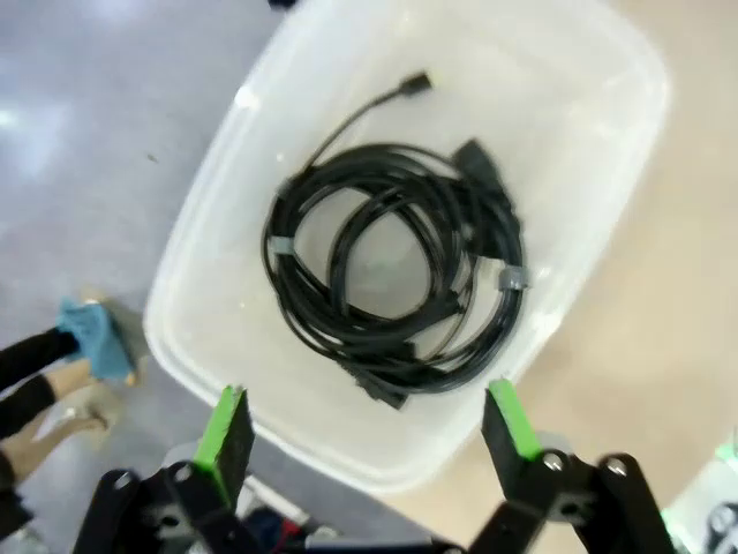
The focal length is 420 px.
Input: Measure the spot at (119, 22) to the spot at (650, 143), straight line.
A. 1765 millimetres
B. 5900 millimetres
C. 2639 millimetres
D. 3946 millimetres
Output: A.
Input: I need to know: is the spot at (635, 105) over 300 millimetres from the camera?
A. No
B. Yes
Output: A.
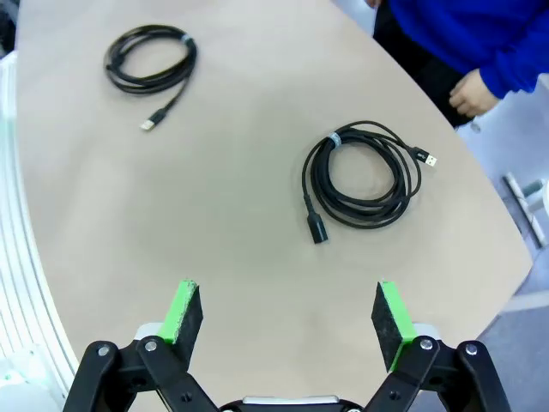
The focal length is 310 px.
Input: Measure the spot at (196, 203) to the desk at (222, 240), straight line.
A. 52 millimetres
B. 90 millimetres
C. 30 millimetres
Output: A.
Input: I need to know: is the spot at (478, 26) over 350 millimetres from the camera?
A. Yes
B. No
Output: A.
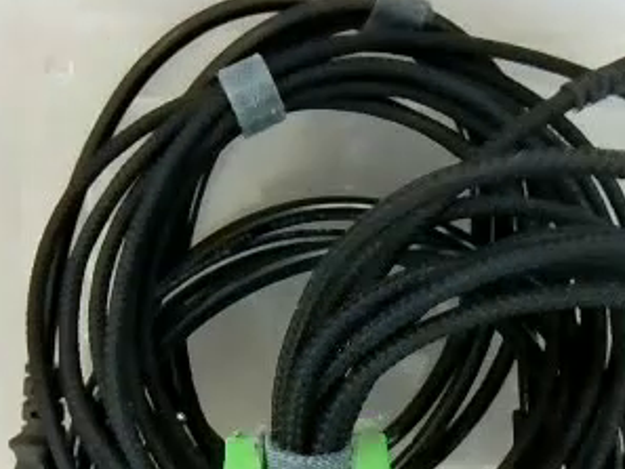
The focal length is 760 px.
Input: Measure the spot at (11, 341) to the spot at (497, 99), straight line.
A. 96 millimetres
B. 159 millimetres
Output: B.
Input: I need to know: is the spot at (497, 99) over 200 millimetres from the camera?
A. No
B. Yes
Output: A.
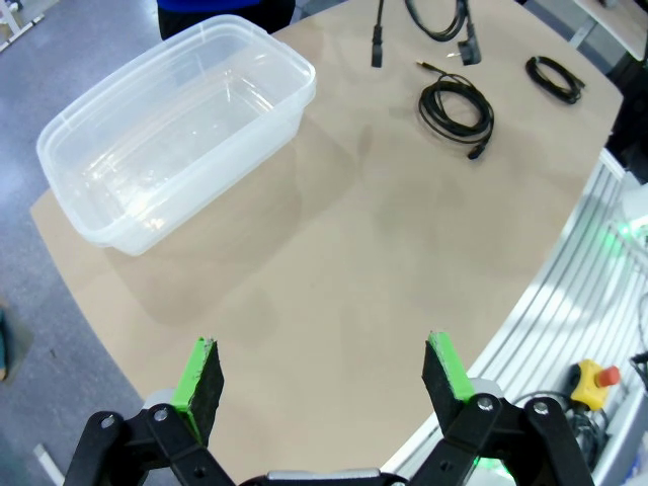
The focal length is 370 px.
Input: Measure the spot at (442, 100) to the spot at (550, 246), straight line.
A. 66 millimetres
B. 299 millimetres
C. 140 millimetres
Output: B.
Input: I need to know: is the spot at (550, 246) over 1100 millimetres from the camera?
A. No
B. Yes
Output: A.
